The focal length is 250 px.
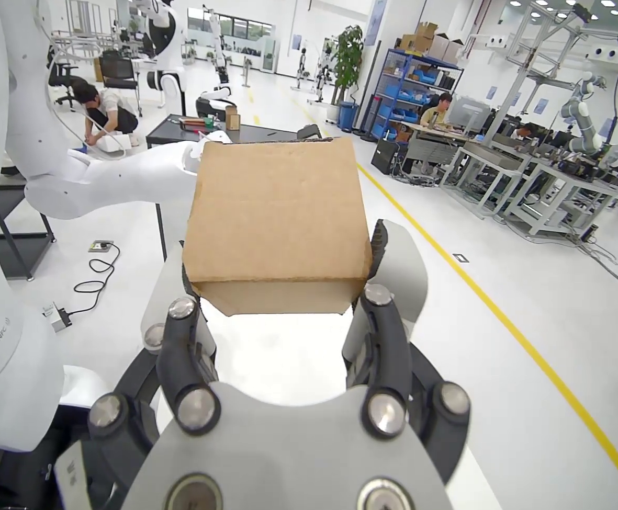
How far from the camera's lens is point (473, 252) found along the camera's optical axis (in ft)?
8.21

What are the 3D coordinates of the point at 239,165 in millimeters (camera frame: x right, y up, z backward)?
(-33, 42, -115)

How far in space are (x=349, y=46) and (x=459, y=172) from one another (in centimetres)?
313.9

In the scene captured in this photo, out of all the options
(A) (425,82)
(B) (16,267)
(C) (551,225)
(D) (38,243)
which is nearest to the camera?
(B) (16,267)

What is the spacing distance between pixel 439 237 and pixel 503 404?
5.305ft

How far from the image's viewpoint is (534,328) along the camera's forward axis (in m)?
1.84

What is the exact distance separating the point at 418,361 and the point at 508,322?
2284 mm

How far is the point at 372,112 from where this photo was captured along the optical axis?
15.492 ft

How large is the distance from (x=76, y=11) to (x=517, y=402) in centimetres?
663.5

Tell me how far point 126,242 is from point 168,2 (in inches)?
62.90

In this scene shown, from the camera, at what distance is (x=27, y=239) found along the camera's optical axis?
1450 mm

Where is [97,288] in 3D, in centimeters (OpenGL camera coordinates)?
(-120.7, -19.3, -135.7)

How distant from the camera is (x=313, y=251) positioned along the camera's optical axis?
100mm

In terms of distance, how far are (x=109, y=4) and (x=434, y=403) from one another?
6.00m

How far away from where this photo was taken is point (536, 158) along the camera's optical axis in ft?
9.93

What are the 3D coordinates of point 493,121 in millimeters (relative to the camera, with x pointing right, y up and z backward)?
(2706, 1956, -3556)

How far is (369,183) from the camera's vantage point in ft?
10.84

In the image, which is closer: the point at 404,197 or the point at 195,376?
the point at 195,376

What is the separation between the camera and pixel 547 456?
3.805ft

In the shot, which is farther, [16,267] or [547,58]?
[547,58]

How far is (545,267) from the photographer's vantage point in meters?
2.62

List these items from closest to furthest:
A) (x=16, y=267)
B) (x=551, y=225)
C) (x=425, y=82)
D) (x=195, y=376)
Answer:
(x=195, y=376) < (x=16, y=267) < (x=551, y=225) < (x=425, y=82)

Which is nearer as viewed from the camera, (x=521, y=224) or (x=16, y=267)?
(x=16, y=267)
